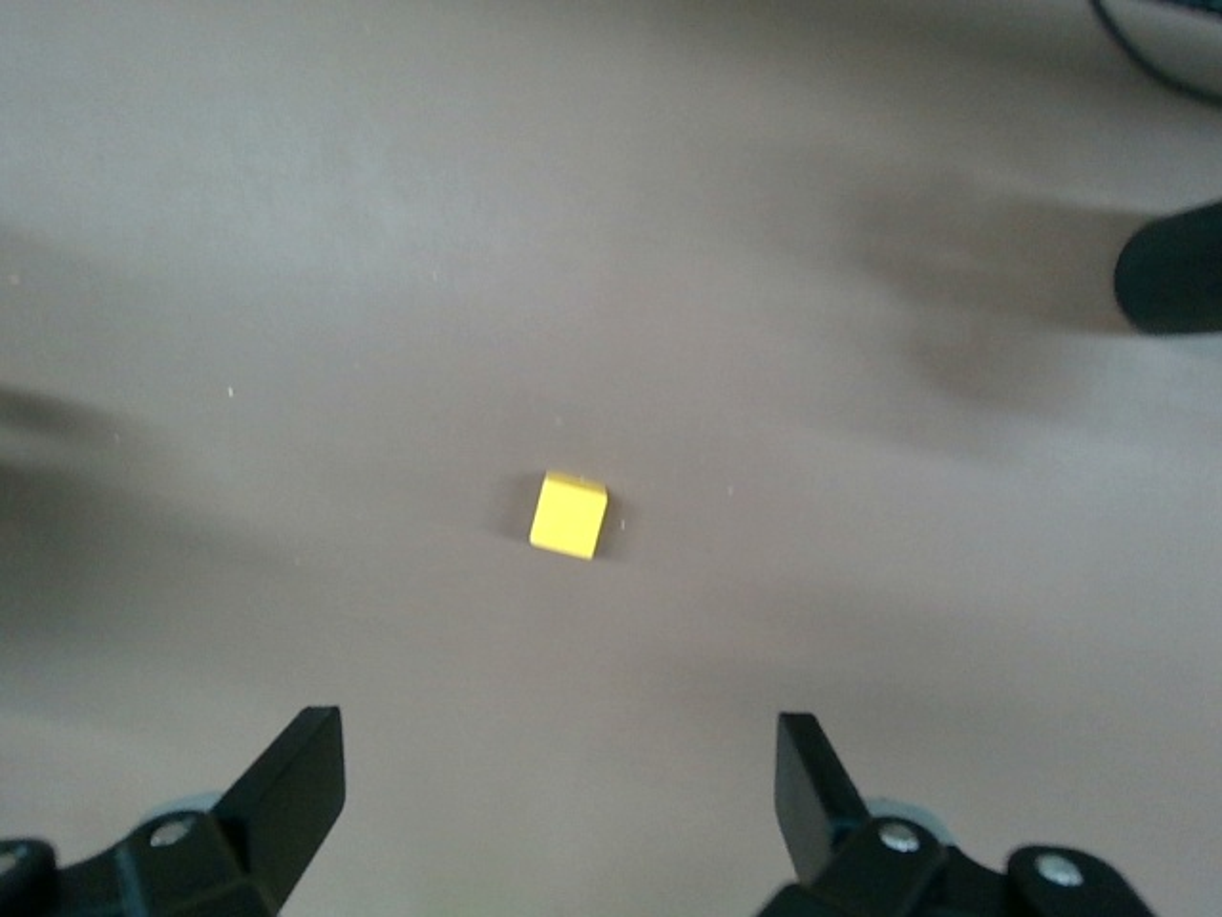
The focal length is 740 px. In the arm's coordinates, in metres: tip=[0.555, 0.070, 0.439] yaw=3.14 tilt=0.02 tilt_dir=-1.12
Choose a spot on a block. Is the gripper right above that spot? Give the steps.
Block: at (571, 512)
Spot straight below the gripper: (601, 485)
Error right in the picture ≈ -0.022 m
Error up in the picture ≈ -0.018 m
Picture right, in the arm's axes = (cos(yaw), sin(yaw)) = (cos(3.14), sin(3.14)) = (-1.000, 0.002)
Picture up, in the arm's axes = (-sin(yaw), cos(yaw)) = (-0.002, -1.000)
Move = error right × picture right + error up × picture up = -0.022 × (-1.000, 0.002) + (-0.018) × (-0.002, -1.000) = (0.022, 0.018) m
Goal = tip + move = (0.555, 0.070) + (0.022, 0.018) = (0.577, 0.088) m
Distance to move = √(0.022² + 0.018²) = 0.028 m
Lined up (within 0.02 m)? 0.028 ≥ 0.02, so no
